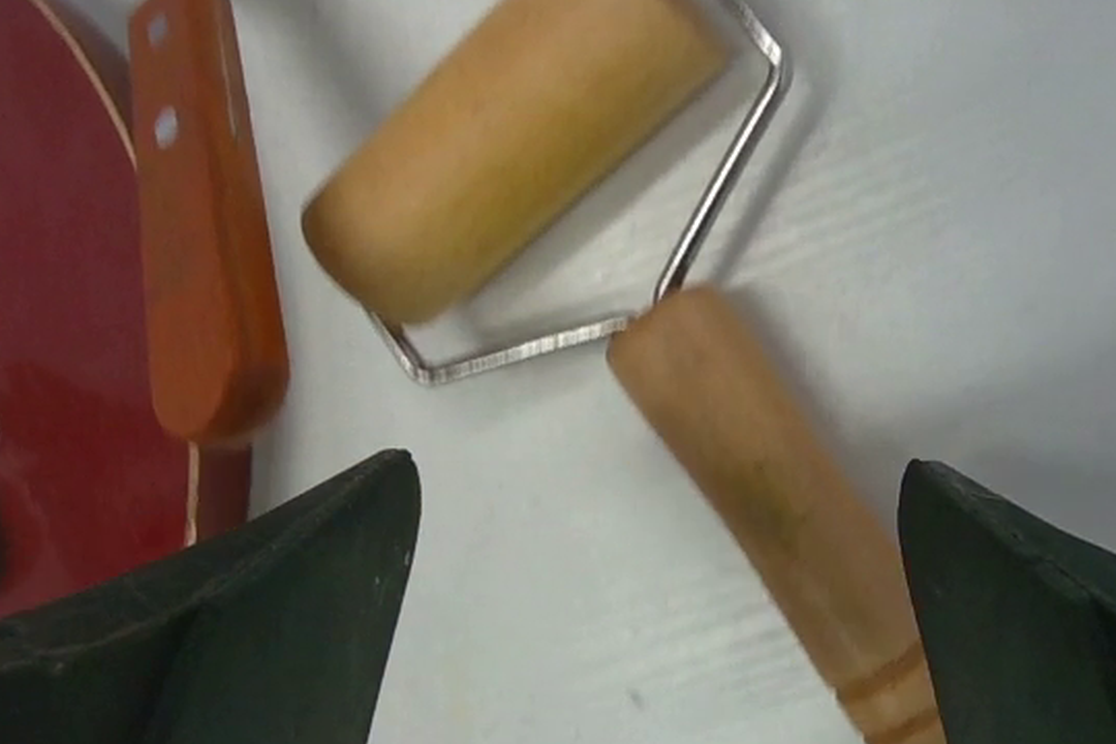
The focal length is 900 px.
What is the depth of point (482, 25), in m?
0.183
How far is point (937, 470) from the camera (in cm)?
13.3
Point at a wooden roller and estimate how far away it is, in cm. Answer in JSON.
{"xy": [689, 362], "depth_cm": 18.8}
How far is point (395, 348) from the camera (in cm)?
22.7
